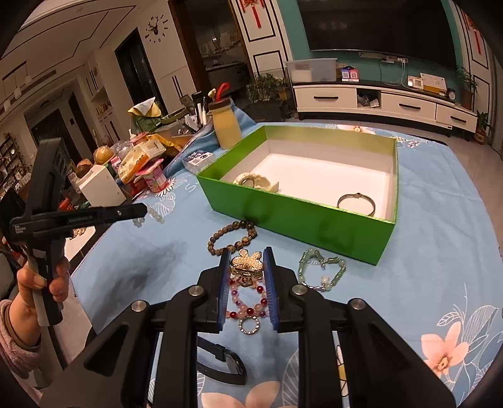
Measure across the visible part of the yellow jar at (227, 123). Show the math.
Real size ≈ 6.5 cm
Endpoints: (214, 127), (237, 120)
Size in the image = √((237 - 214)² + (127 - 120)²) = 24 px
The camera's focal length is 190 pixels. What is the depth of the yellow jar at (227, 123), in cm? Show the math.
Depth = focal length · real size / size in the image = 190 · 6.5 / 24 = 51.5 cm
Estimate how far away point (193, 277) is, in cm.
24.2
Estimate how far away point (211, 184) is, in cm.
28.4
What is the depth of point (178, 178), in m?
0.47
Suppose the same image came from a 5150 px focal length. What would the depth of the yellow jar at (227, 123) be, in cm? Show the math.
Depth = focal length · real size / size in the image = 5150 · 6.5 / 24 = 1394.8 cm
